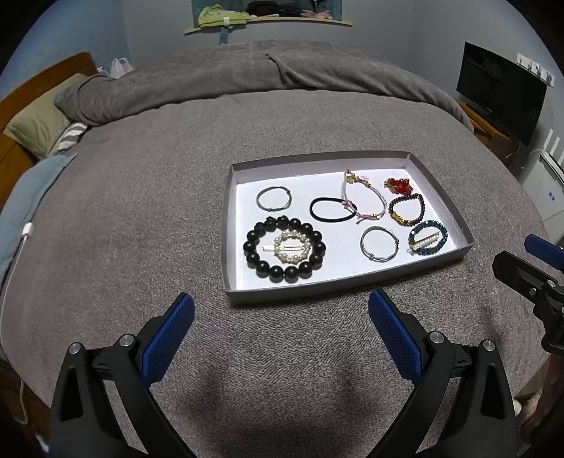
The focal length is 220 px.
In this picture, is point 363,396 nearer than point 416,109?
Yes

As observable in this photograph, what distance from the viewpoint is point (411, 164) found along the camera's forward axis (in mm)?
303

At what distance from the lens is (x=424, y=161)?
34.0cm

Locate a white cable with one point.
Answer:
[25, 236]

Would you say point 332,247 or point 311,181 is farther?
point 311,181

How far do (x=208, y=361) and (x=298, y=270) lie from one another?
4.89 inches

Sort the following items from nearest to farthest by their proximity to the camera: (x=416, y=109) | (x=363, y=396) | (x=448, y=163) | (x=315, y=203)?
(x=363, y=396)
(x=315, y=203)
(x=448, y=163)
(x=416, y=109)

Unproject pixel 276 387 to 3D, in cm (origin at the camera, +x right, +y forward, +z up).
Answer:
(-0.5, 15.2, -13.2)

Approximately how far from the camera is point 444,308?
18.2cm

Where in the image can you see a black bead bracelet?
(283,249)

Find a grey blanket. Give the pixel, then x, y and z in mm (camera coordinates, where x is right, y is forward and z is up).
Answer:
(140, 211), at (-228, 297, 35)

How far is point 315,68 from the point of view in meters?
0.567

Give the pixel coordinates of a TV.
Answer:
(500,92)

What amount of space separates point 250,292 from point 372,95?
729 millimetres

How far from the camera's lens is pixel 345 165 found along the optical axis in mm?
311

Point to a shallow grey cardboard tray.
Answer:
(458, 225)

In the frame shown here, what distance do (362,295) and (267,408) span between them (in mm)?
139

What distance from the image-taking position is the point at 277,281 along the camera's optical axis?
21.6cm

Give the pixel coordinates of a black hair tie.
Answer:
[332, 209]

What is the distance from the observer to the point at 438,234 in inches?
9.33

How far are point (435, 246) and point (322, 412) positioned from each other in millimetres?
229

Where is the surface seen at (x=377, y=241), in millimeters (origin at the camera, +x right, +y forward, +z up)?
(111, 238, -10)

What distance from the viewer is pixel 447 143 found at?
39.9cm
